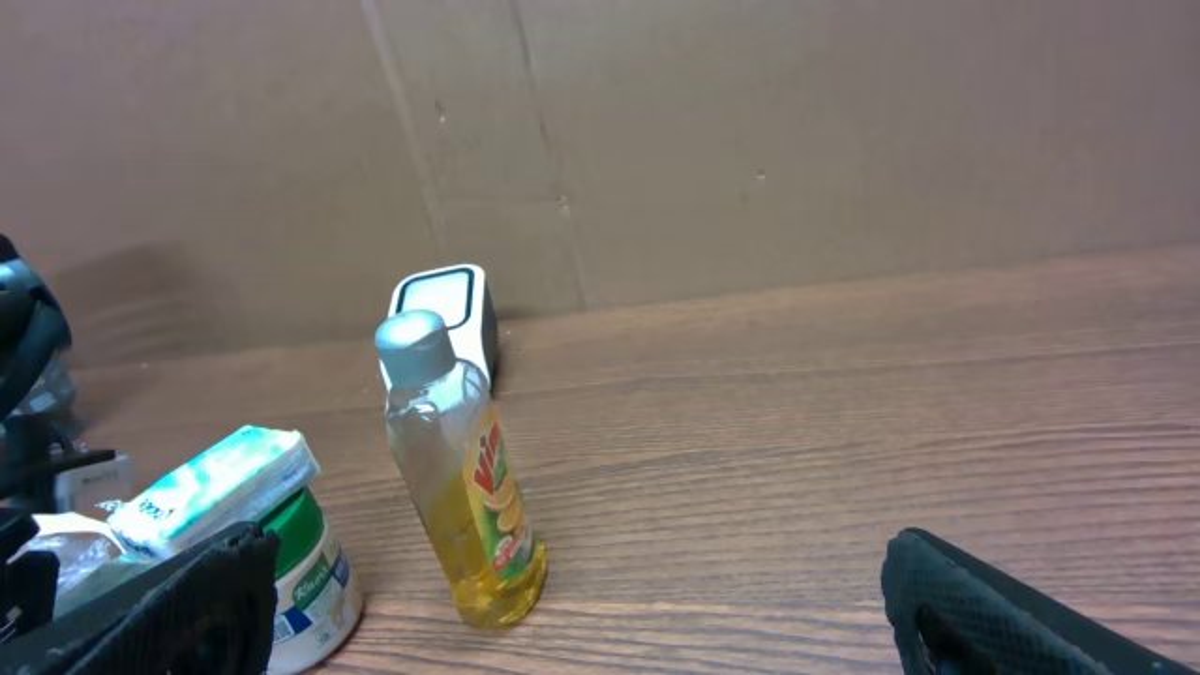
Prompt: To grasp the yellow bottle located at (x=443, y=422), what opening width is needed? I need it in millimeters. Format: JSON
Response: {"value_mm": 46}

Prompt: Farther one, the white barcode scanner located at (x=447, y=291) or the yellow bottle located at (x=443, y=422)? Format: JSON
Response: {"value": "white barcode scanner"}

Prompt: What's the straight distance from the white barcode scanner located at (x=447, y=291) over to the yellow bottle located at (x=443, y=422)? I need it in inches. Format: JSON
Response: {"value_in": 11.6}

